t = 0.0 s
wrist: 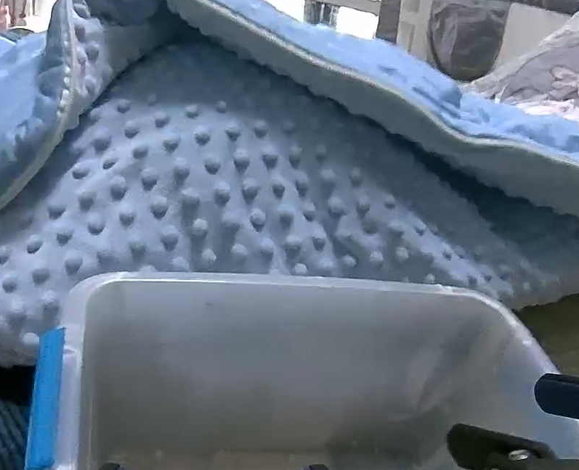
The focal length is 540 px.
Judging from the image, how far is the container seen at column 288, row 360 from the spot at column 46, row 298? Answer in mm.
152 mm.

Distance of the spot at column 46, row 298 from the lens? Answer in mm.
273 mm.

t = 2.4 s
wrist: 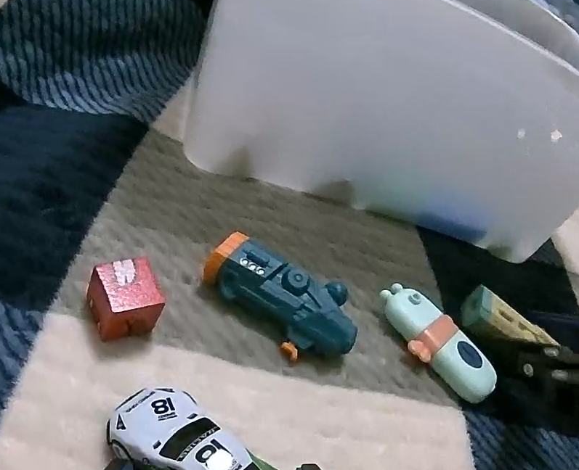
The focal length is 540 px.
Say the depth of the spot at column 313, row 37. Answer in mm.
237 mm.

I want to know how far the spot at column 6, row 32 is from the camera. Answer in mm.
280 mm.

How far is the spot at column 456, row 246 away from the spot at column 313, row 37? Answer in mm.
161 mm.

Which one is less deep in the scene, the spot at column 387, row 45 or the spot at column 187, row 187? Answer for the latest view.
The spot at column 387, row 45.

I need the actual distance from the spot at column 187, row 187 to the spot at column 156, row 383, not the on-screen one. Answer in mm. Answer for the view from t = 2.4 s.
124 mm.

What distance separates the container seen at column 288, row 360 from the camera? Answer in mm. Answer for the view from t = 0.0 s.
333 mm.

